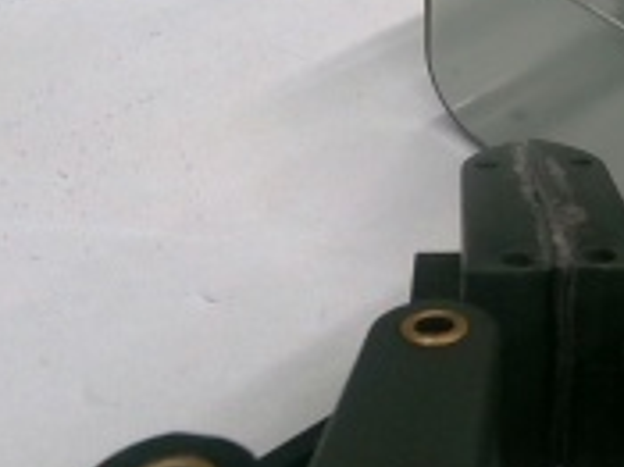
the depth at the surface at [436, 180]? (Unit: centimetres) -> 15.3 centimetres
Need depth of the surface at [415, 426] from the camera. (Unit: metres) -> 0.063 metres
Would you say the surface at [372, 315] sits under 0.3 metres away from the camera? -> Yes
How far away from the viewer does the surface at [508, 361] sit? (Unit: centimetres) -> 8.1 centimetres
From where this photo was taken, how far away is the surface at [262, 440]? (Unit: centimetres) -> 12.2 centimetres
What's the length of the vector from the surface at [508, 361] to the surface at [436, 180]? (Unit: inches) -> 3.0 inches
